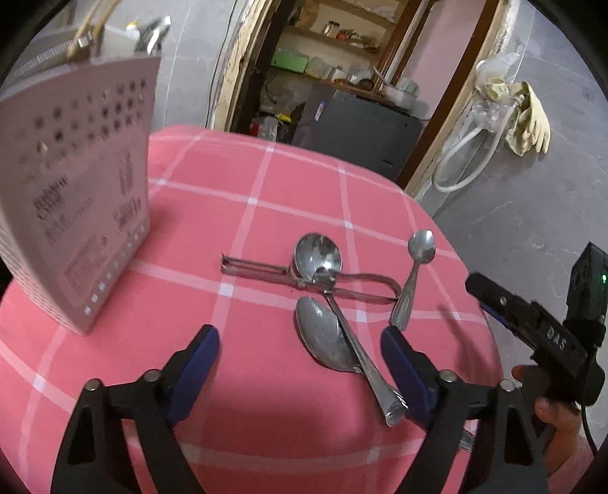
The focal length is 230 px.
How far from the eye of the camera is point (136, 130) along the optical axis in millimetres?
90

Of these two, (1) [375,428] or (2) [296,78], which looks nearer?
(1) [375,428]

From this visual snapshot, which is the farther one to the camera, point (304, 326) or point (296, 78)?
point (296, 78)

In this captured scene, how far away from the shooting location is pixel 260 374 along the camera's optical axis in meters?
0.12

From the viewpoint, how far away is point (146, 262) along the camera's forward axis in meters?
0.14

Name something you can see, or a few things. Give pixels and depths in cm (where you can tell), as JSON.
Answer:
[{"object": "small spoon", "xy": [414, 273], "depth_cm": 22.2}, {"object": "metal peeler", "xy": [266, 269], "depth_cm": 17.2}, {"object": "perforated utensil holder", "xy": [76, 212]}, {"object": "pink checked tablecloth", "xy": [266, 197], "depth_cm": 23.1}, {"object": "round-bowled spoon", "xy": [317, 256], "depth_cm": 18.0}, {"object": "large spoon", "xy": [323, 338], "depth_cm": 14.2}]

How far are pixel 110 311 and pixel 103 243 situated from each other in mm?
43

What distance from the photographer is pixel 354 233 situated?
23.8 cm

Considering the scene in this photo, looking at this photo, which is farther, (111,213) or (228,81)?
(228,81)

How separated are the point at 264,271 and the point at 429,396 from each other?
0.14 m

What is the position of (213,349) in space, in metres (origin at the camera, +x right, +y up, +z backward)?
(-0.042, -0.041, -0.103)

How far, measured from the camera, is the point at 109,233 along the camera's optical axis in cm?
10.2

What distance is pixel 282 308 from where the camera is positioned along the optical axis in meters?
0.16

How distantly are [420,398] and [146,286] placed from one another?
0.16m

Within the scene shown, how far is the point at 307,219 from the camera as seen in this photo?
0.23m

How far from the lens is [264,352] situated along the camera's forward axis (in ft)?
0.42

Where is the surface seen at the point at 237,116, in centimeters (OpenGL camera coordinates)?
(-21.6, 51.1, -66.8)

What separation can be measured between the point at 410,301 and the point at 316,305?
92 millimetres
